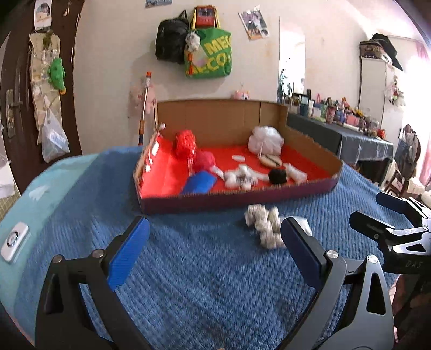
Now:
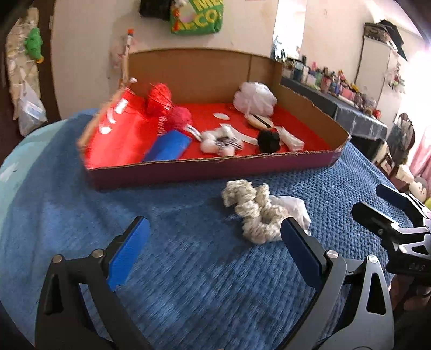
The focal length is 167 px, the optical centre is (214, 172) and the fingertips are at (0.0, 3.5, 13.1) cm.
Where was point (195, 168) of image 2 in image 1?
[223, 198]
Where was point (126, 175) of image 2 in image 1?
[170, 203]
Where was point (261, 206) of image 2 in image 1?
[272, 223]
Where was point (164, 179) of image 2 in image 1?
[200, 207]
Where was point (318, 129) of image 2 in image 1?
[318, 161]
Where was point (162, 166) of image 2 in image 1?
[199, 197]
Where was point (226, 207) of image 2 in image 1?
[247, 225]
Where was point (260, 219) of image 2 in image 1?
[272, 232]
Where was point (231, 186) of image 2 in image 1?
[250, 209]
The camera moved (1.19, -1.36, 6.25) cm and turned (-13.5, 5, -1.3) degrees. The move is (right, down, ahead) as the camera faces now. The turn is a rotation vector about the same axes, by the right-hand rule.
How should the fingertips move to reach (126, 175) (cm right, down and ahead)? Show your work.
Match in image 1: (170, 203)
Lens distortion: too large to triangulate
Depth ≈ 14.6 cm
Right of the camera ≈ -8.5 cm
Down from the camera ≈ 0.3 cm
Offset = (right, down, depth) - fingertips = (-8.5, 0.3, 14.6) - (0.0, 3.5, 13.1) = (-8.5, -3.2, 1.5) cm
Is that point where the fingertips would close? no
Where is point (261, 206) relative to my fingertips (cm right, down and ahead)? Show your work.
Match in image 1: (272, 223)
Lens distortion: too large to triangulate
Depth ≈ 14.2 cm
Right of the camera ≈ 4.2 cm
Down from the camera ≈ 3.1 cm
Offset = (right, down, depth) - fingertips = (4.2, 3.1, 14.2) - (0.0, 3.5, 13.1) = (4.2, -0.4, 1.1) cm
Is that point where the fingertips would close? maybe
